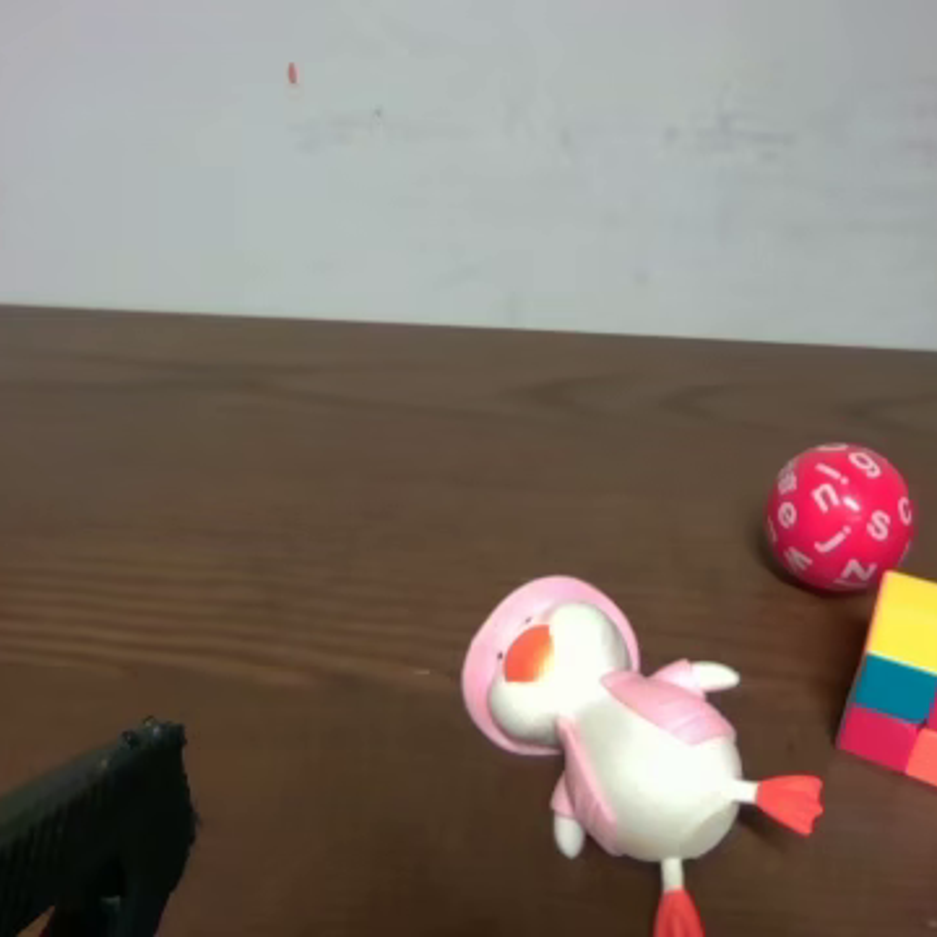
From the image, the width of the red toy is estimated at 5.8 centimetres.
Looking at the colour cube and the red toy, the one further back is the red toy.
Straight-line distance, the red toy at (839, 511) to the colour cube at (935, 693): 9.1 centimetres.
